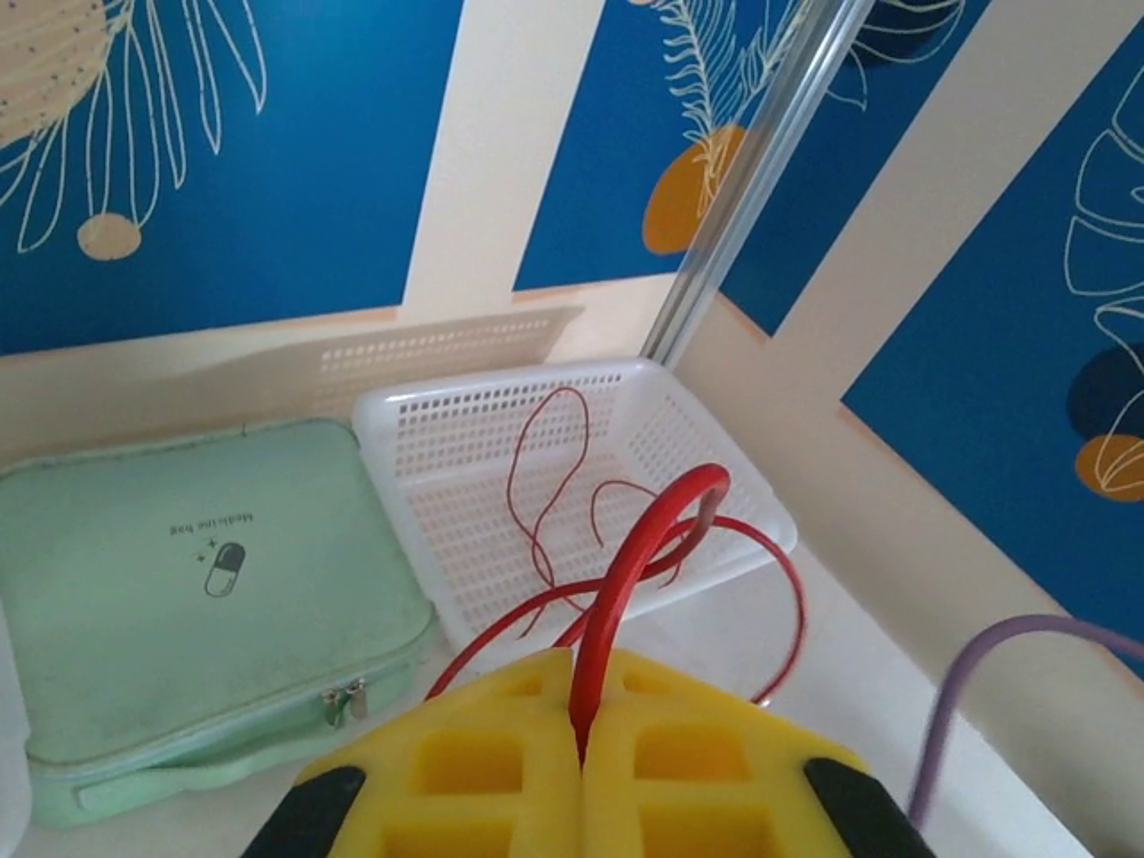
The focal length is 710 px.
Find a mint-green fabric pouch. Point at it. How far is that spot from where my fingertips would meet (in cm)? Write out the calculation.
Where the fingertips would meet: at (584, 689), depth ~ 9.4 cm
Mint-green fabric pouch: at (211, 599), depth ~ 44.3 cm
Ahead = object depth - fingertip depth = 44.3 - 9.4 = 34.9 cm
Right of the fingertips ~ -23.1 cm
Down from the fingertips ~ 7.4 cm
Total distance = sqrt(ahead**2 + right**2 + down**2) = sqrt(34.9**2 + (-23.1)**2 + 7.4**2) = 42.5 cm
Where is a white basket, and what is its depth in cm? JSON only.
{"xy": [438, 438], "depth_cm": 65.8}
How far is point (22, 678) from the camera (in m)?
0.375
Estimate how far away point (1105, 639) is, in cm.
63.6
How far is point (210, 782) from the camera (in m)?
0.415
